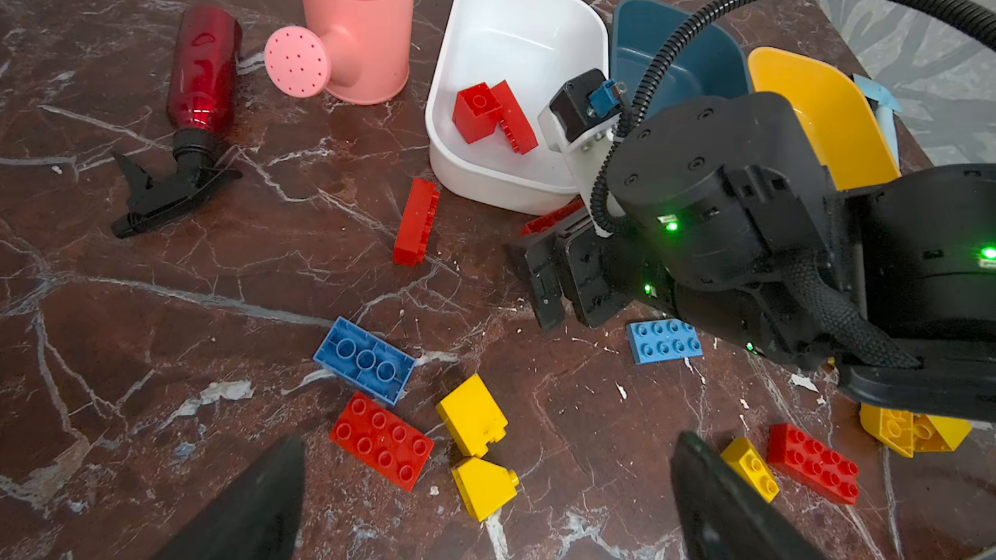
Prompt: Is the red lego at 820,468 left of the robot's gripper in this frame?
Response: no

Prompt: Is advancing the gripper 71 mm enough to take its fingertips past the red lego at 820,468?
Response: no

